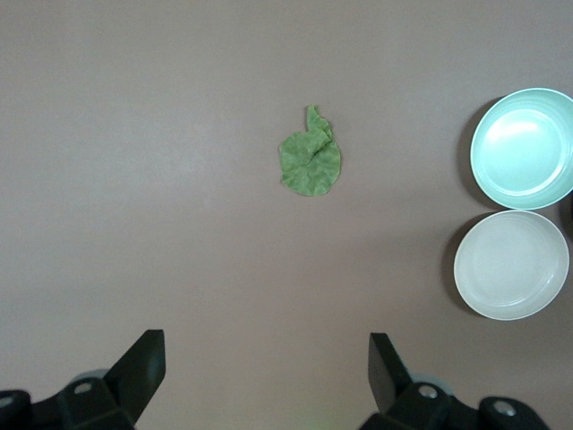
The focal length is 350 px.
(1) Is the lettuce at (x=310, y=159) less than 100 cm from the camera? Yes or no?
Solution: Yes.
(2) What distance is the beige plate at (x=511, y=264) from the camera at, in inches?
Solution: About 24.3 in.
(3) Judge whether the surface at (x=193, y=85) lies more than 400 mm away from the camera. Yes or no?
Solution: Yes.
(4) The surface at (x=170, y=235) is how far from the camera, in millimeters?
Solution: About 622 mm.
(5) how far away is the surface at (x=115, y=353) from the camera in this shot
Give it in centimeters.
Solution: About 65.7 cm.
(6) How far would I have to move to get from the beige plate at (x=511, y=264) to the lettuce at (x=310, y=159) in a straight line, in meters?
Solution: About 0.407 m.
